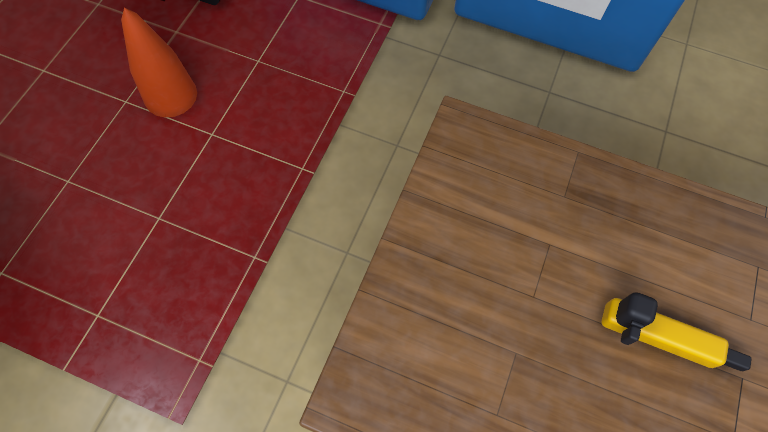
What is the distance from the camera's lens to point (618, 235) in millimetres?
1289

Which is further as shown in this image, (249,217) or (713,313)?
(249,217)

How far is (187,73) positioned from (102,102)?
0.382 m

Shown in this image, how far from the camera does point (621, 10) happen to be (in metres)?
2.210

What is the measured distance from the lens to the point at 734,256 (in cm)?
127.5

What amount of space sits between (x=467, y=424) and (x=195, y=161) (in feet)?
5.138

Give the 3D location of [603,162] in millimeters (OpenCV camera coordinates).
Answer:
(526, -128, 1366)

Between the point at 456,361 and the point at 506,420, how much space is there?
0.147 metres

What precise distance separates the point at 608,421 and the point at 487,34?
187.4 cm

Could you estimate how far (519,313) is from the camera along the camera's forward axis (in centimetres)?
120.9

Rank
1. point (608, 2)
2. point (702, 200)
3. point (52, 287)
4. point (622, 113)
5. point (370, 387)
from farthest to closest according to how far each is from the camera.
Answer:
point (622, 113) → point (608, 2) → point (52, 287) → point (702, 200) → point (370, 387)

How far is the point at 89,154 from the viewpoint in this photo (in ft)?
7.335

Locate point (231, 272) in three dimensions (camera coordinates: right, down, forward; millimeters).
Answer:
(-549, 203, 2052)

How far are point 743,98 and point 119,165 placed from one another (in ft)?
8.514

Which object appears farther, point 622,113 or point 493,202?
point 622,113

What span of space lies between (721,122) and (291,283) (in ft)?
6.189

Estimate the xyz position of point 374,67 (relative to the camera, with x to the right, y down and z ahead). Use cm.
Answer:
(-4.1, -64.0, 245.8)

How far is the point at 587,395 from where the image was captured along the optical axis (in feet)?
3.751

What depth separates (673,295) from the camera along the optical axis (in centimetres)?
123.4

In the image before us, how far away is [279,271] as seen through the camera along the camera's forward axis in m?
2.071

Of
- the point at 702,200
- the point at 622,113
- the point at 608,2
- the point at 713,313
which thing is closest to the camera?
the point at 713,313

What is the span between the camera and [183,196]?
7.124ft

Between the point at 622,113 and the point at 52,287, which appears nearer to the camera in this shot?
the point at 52,287
